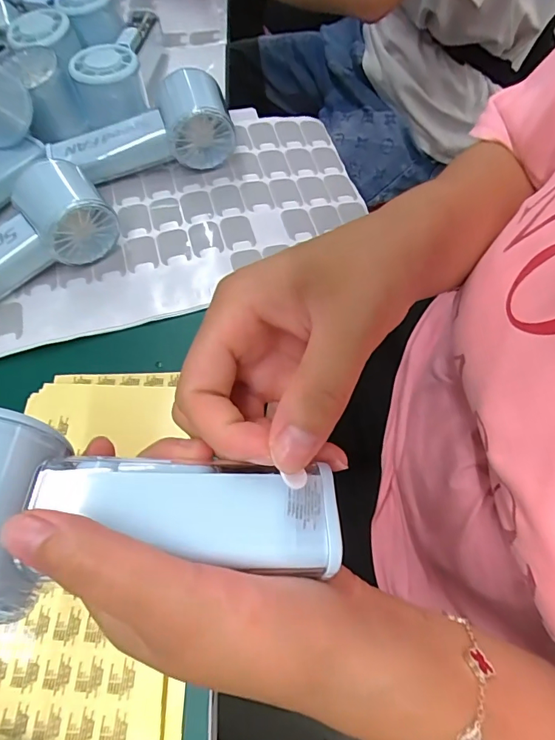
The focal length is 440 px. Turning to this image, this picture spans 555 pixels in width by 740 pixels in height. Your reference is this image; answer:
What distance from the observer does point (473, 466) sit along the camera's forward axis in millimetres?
312

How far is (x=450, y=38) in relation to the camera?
557 millimetres

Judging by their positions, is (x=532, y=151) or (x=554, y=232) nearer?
(x=554, y=232)

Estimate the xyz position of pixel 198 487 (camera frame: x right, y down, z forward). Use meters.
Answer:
(-0.027, 0.041, 0.154)

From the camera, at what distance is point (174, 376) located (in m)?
0.308

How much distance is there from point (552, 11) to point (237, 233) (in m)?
0.533

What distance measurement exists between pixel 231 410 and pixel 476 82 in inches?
26.73

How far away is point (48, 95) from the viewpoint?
14.96 inches

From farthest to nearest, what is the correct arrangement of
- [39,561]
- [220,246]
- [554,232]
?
[220,246] → [554,232] → [39,561]

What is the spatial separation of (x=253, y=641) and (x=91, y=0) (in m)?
0.531

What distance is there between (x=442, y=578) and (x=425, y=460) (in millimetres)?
88

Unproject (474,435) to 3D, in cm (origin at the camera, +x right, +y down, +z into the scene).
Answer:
(14.0, 4.7, 31.6)

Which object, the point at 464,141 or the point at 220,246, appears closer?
the point at 220,246

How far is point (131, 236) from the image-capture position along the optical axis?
0.364m

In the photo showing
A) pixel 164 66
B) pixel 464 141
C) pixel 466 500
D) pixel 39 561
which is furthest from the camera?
pixel 464 141

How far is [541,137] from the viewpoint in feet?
0.834

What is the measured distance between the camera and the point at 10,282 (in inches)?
13.01

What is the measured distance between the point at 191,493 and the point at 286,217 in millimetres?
286

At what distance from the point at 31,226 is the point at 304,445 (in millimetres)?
278

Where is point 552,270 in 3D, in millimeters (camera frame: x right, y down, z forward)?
(116, -42, 188)

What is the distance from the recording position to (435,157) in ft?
2.222

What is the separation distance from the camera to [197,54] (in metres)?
0.478
